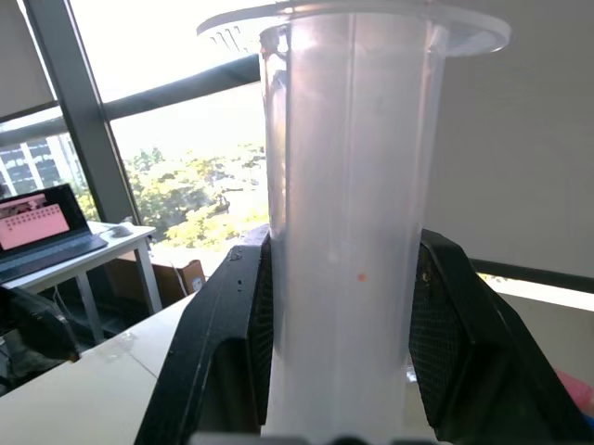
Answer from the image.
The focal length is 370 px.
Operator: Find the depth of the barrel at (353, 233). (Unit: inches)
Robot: 3 inches
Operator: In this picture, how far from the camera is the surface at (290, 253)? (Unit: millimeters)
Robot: 80 millimeters
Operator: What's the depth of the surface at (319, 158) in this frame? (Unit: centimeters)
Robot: 7 centimeters
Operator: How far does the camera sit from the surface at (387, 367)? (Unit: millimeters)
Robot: 86 millimeters
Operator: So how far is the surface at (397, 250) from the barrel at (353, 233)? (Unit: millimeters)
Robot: 10 millimeters
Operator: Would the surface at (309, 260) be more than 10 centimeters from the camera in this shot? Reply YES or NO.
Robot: NO
